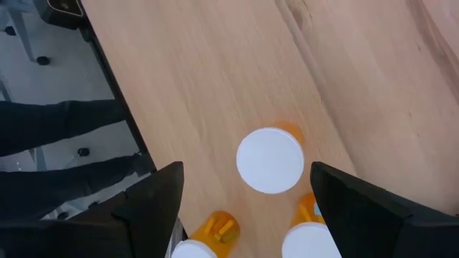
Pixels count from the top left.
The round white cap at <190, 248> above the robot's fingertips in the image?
no
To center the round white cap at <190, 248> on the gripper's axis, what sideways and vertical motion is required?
4.1cm left and 10.2cm down
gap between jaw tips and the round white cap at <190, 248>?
12.1cm
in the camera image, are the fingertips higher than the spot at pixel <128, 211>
yes
